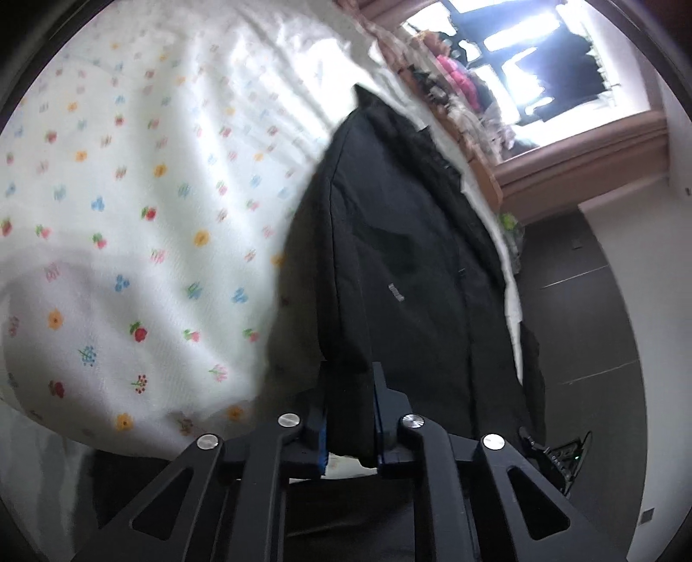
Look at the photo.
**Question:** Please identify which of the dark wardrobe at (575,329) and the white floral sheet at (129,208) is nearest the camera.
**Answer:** white floral sheet

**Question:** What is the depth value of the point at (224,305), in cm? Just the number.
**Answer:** 11.6

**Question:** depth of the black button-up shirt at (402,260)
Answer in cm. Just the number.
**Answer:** 23.2

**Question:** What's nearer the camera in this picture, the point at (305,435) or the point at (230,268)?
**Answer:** point at (305,435)

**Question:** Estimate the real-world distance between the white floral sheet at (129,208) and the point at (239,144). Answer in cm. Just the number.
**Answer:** 9.2

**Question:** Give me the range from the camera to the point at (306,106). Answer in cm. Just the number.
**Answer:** 22.2

